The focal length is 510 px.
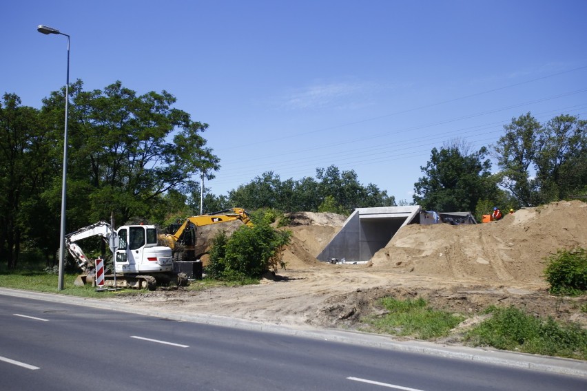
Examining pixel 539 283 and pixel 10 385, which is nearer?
pixel 10 385

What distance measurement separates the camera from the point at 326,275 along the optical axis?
97.6 feet

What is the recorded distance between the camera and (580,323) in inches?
487

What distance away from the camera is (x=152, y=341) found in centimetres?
1102

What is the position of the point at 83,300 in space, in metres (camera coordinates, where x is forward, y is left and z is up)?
(19.08, 7.91, -3.95)

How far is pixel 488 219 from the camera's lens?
40.3 m

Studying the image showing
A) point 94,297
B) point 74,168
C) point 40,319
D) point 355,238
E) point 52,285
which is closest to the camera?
point 40,319

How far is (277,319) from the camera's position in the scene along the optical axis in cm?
1500

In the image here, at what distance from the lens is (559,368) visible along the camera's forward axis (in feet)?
29.5

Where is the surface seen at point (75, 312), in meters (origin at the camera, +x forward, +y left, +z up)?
(15.74, 6.76, -3.64)

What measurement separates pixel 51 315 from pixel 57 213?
2321 cm

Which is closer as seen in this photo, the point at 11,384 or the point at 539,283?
the point at 11,384

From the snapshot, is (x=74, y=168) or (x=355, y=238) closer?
(x=74, y=168)

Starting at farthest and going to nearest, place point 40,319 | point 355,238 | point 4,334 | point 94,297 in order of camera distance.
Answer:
point 355,238 > point 94,297 > point 40,319 > point 4,334

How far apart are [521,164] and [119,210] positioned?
5264cm

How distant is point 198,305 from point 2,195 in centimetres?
2448

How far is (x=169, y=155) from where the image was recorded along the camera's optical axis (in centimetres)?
3338

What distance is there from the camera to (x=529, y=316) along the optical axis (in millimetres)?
12062

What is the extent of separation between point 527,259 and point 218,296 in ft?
64.1

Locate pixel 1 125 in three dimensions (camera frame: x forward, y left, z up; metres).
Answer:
(36.12, 20.75, 4.97)

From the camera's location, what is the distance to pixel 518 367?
30.8 ft

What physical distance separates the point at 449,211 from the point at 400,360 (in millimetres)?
64948

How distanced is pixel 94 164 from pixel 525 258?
89.6 feet
